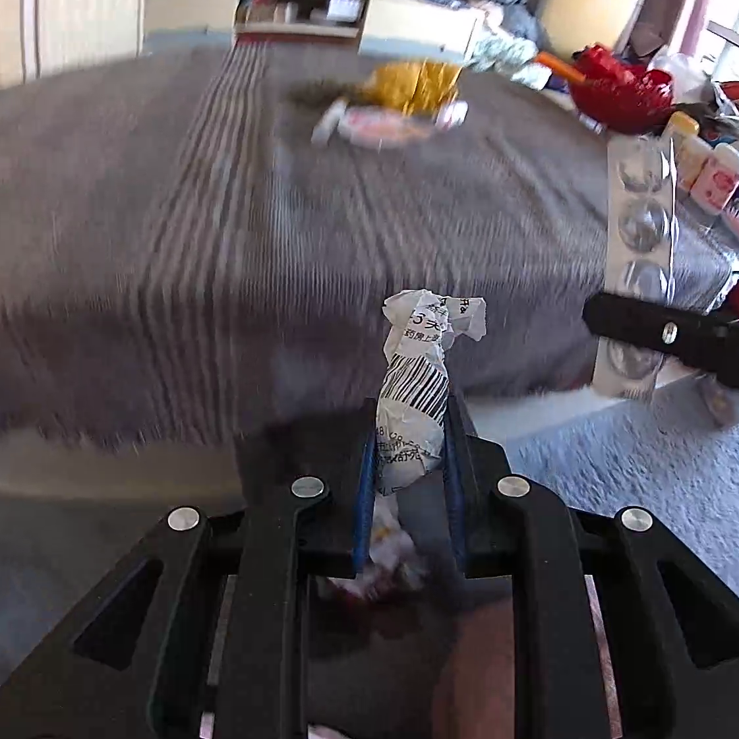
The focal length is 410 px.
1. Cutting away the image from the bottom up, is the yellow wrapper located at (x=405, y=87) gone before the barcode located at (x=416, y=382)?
no
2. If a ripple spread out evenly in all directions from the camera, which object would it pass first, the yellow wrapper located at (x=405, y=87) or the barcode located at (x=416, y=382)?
the barcode
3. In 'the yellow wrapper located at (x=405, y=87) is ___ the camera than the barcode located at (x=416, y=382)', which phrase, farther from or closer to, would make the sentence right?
farther from
